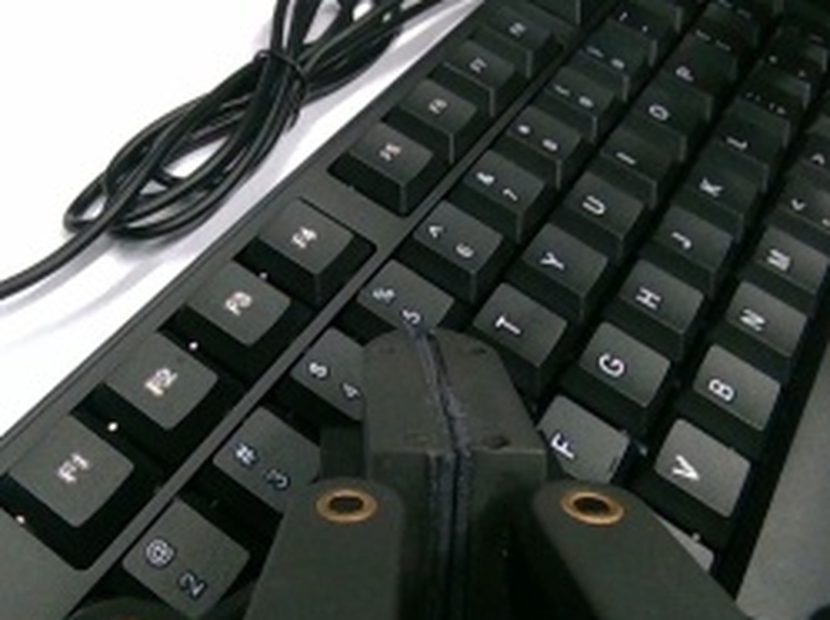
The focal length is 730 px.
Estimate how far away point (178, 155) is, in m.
0.169
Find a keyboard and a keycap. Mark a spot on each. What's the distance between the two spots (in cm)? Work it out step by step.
Keyboard: pixel (651, 185), depth ≈ 15.6 cm
Keycap: pixel (308, 251), depth ≈ 13.2 cm
Difference in the image plane ≈ 7.4 cm
Depth difference = 15.6 - 13.2 = 2.4 cm
Straight-line distance = √(difference in the image plane² + depth difference²) = √(7.4² + 2.4²) = 7.8 cm
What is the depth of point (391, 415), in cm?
8.4
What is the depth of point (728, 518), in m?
0.118
